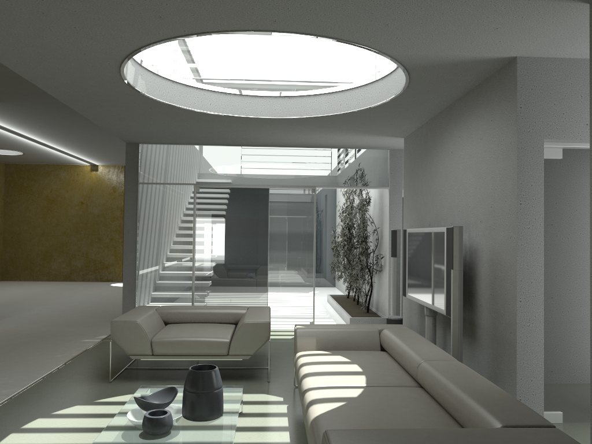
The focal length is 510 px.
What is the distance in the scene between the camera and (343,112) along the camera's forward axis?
5.47 meters

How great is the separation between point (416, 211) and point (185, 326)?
3023 mm

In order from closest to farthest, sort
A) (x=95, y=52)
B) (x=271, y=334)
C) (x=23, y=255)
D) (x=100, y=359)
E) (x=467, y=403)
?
(x=467, y=403) → (x=95, y=52) → (x=100, y=359) → (x=271, y=334) → (x=23, y=255)

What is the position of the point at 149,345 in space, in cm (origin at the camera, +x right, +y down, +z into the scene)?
(-135, 114, 474)

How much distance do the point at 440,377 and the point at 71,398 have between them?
3061 millimetres

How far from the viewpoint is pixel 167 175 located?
7.52 meters

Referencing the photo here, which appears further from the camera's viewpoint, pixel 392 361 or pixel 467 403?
pixel 392 361

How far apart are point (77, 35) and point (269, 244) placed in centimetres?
451

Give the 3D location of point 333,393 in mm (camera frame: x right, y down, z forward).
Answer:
(229, 1038, 3106)

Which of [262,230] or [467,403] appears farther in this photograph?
[262,230]

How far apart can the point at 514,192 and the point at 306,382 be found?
2.02 m

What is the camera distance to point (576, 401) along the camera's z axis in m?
3.85

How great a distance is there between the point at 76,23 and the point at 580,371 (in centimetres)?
430

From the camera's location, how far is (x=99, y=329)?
7296 millimetres

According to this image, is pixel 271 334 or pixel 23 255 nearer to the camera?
pixel 271 334

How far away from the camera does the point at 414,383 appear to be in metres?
3.37

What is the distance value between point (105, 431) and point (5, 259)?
1326cm

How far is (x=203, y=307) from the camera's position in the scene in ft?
18.2

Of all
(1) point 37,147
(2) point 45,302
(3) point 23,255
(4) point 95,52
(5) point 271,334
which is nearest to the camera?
(4) point 95,52

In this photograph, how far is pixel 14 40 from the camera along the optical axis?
11.6ft

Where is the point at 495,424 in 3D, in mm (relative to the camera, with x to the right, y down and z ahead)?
(868, 881, 2236)

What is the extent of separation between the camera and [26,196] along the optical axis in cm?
1438

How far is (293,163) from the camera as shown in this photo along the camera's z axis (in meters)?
7.62
